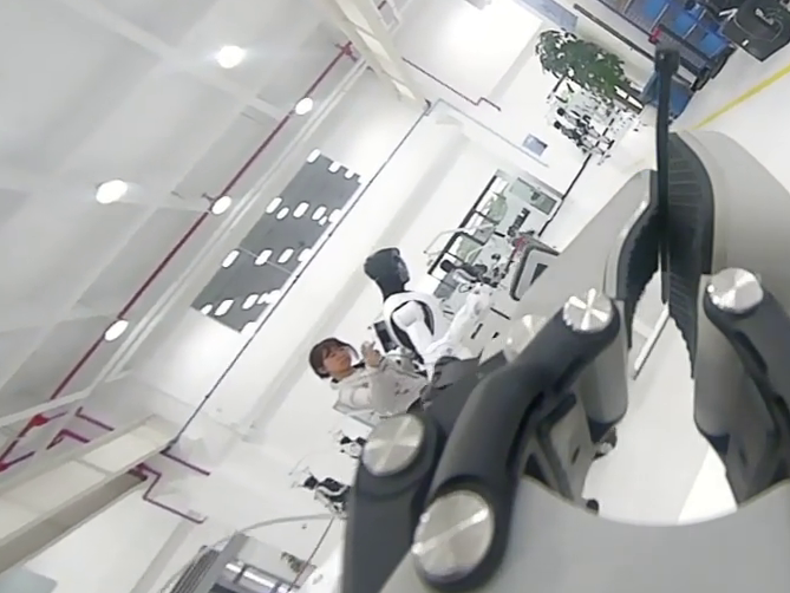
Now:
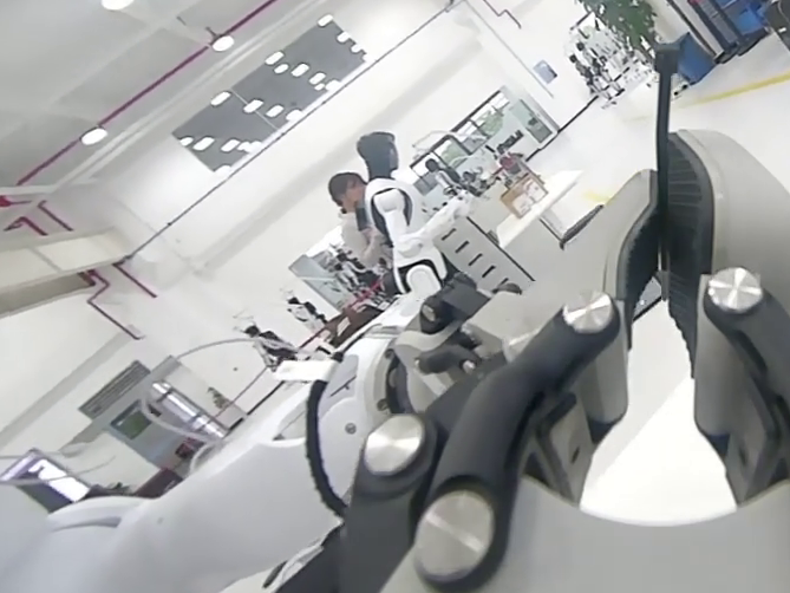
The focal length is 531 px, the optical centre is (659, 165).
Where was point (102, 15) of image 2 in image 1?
[99, 210]
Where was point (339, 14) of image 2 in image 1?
[326, 146]
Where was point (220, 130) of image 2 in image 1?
[237, 289]
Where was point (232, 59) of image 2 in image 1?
[233, 217]
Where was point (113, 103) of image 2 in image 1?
[129, 291]
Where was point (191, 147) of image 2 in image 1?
[213, 313]
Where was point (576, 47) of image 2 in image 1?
[558, 114]
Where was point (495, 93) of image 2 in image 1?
[492, 179]
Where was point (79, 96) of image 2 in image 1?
[94, 294]
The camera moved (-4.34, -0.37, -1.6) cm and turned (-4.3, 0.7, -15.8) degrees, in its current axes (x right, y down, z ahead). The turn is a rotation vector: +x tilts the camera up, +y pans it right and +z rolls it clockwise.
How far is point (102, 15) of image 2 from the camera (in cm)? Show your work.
In image 1: (99, 210)
Lens distortion: small
Corrected for the turn = (99, 210) rotated by (4.3, -0.7, 15.8) degrees = (96, 13)
Shift in x = 96 - 102 = -6 px, too small to triangulate
Depth ≈ 479.9 cm
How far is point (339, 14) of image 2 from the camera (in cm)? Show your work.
In image 1: (326, 146)
Lens distortion: small
Corrected for the turn = (326, 146) rotated by (4.3, -0.7, 15.8) degrees = (337, 13)
Shift in x = 337 - 339 = -2 px, too small to triangulate
Depth ≈ 637.6 cm
